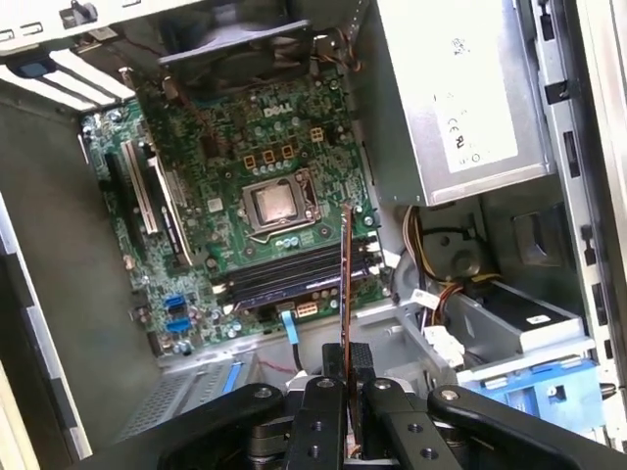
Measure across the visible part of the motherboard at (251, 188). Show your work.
Real size ~ 24.4 cm
Endpoints: (112, 224), (361, 160)
Size in the image = sqrt((361 - 112)**2 + (224 - 160)**2) = 257 px
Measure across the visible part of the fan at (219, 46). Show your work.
Real size ~ 8.7 cm
Endpoints: (160, 61), (309, 25)
Size in the image = sqrt((309 - 160)**2 + (61 - 25)**2) = 153 px
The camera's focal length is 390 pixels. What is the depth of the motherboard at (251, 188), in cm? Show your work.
Distance = focal length * real size / size in the image = 390 * 24.4 / 257 = 37.0 cm
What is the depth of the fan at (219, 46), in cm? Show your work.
Distance = focal length * real size / size in the image = 390 * 8.7 / 153 = 22.2 cm
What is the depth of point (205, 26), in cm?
21.8
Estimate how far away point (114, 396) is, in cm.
30.5
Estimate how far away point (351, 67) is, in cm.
30.7
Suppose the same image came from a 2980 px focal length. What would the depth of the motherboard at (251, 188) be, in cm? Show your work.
Distance = focal length * real size / size in the image = 2980 * 24.4 / 257 = 282.9 cm
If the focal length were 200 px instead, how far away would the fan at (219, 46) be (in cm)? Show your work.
Distance = focal length * real size / size in the image = 200 * 8.7 / 153 = 11.4 cm
